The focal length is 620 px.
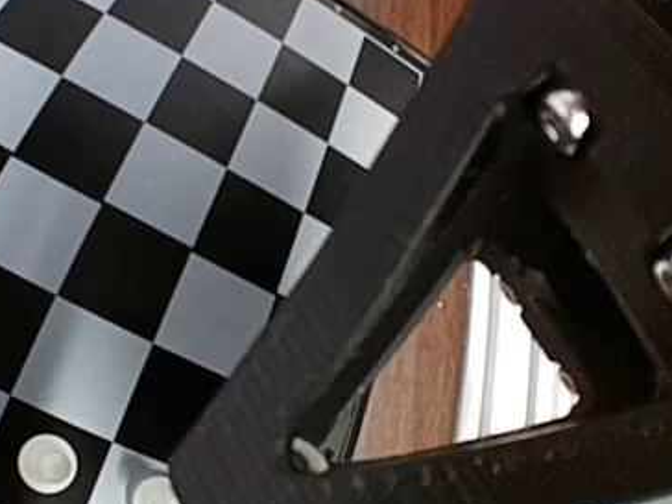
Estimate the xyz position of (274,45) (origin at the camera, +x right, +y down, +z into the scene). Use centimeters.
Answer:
(-2.3, -8.0, 23.1)

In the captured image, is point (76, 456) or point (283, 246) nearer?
point (76, 456)

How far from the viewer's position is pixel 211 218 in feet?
0.644

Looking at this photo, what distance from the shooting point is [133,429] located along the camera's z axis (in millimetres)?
164

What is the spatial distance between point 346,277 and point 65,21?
0.169m

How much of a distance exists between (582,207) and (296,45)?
0.628 feet

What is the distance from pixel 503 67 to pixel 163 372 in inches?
5.54

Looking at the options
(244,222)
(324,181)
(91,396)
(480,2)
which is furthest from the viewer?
(324,181)

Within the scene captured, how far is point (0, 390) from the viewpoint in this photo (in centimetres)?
14.7

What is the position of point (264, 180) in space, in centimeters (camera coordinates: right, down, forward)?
(-2.4, -2.5, 21.1)

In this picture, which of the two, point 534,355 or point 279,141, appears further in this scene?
point 534,355

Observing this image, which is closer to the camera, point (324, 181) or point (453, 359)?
point (324, 181)

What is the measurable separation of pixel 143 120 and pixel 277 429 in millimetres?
149

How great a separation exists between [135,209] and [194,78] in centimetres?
5.5

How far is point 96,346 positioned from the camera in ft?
0.543

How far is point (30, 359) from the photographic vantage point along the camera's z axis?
0.154m

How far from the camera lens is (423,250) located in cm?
7.1

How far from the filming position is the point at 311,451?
0.072 metres

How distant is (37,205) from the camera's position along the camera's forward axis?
0.544 ft

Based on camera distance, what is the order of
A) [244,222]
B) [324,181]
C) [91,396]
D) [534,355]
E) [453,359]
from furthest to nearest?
[534,355] > [453,359] > [324,181] > [244,222] > [91,396]

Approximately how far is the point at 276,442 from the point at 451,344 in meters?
0.198

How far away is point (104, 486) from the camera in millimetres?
155

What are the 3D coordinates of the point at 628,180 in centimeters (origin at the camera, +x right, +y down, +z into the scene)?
(3.2, -0.7, 6.2)
